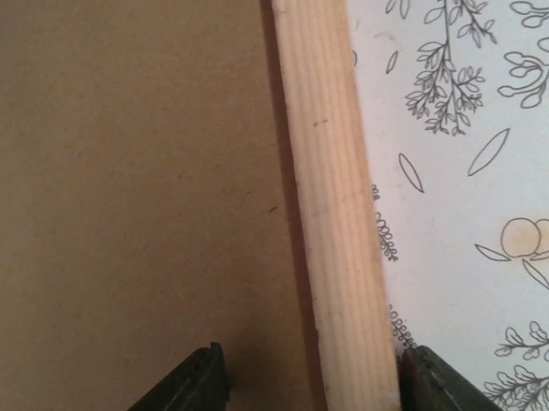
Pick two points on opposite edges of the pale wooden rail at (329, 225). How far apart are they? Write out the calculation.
Physical size ≈ 1.6 cm
Edges: (302, 229), (375, 219)
Size in the image = sqrt((375 - 302)^2 + (229 - 219)^2) = 74 px
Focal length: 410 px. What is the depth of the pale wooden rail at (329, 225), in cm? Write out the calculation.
Depth = focal length * physical size / size in the image = 410 * 1.6 / 74 = 8.9 cm
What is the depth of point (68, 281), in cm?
11.3
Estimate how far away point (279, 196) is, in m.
0.10
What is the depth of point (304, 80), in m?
0.09
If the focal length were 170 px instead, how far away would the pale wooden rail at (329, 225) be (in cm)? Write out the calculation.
Depth = focal length * physical size / size in the image = 170 * 1.6 / 74 = 3.7 cm
